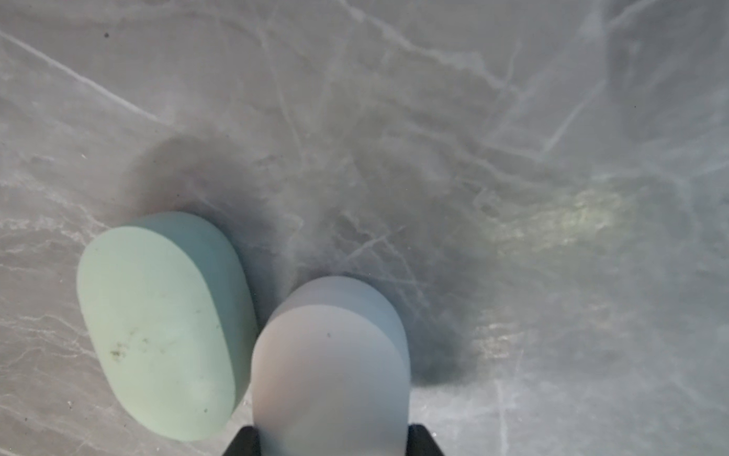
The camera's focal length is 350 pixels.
Please report the distance between the lens and pixel (331, 202). Tell me briefly.
The camera is 3.9 in from pixel (331, 202).
So how far away from us is pixel (41, 1) in this picture? Tell me briefly.
It's roughly 3.7 in from the lens.
From where the camera stands, is pixel (97, 282) or pixel (475, 420) closer? Tell me briefly.
Pixel (97, 282) is closer to the camera.
